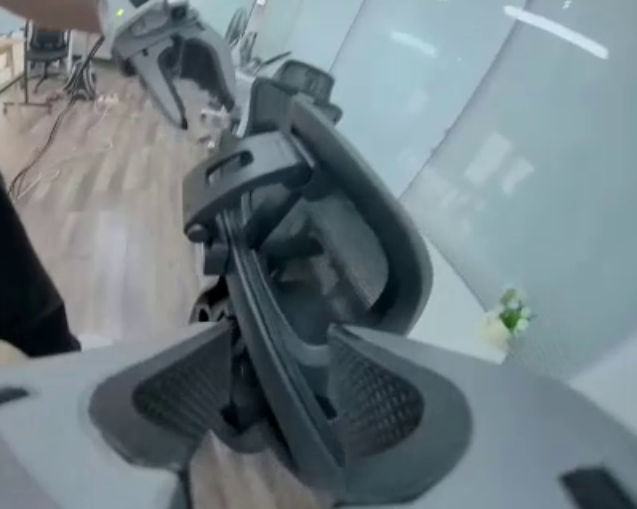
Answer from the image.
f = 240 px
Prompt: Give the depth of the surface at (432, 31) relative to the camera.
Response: 91.1 centimeters

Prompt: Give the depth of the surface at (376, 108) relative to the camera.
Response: 134.0 centimeters

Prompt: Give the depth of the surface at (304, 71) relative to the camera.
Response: 105.2 centimeters

